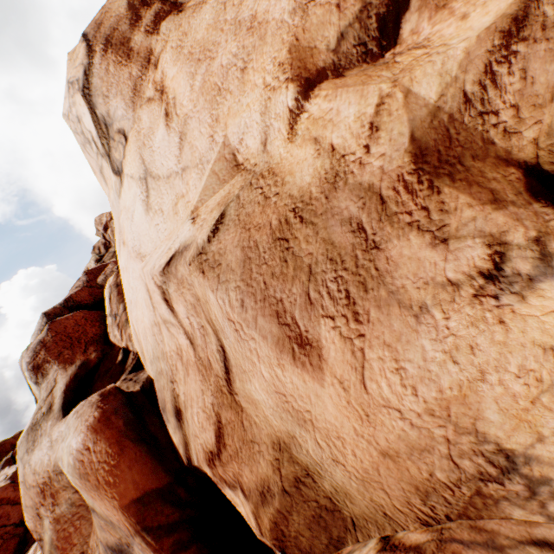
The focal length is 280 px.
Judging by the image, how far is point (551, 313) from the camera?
1686 millimetres

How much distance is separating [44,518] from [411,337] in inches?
372

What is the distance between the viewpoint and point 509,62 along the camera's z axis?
2053mm

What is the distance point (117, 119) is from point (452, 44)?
7.02 meters

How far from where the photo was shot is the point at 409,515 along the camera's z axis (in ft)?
7.99

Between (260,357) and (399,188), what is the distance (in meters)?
2.07

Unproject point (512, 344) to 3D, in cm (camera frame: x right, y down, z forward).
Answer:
(149, 43, 176)

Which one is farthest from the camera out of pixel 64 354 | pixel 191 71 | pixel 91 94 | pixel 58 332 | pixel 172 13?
pixel 58 332

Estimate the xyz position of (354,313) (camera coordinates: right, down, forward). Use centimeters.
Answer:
(66, 31, 237)

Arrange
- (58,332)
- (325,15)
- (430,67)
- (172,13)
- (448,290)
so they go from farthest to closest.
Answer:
1. (58,332)
2. (172,13)
3. (325,15)
4. (430,67)
5. (448,290)

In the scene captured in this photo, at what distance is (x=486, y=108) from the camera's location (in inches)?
85.8

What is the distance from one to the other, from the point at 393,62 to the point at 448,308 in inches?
96.1

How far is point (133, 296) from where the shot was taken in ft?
20.4

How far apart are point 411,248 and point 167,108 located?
5.01 meters

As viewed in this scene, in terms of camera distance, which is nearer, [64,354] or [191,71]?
[191,71]

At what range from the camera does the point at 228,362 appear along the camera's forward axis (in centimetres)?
335

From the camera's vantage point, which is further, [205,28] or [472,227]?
[205,28]

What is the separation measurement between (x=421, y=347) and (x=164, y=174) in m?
5.09

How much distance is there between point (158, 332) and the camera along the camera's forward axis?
14.8 ft

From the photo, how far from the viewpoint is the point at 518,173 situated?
2062 millimetres

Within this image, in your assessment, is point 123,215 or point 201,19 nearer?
point 201,19

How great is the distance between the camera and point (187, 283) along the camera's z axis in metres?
3.56

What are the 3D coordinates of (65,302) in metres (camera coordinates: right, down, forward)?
(-9.89, 1.19, 12.94)
